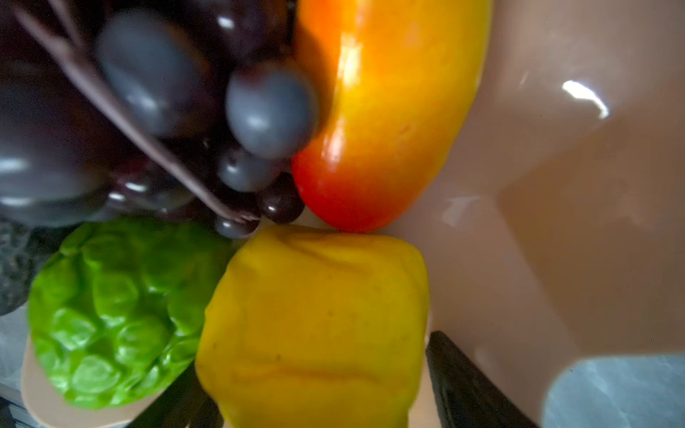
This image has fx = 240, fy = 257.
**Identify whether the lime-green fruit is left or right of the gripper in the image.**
Left

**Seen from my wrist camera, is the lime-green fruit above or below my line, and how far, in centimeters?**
3.4 cm up

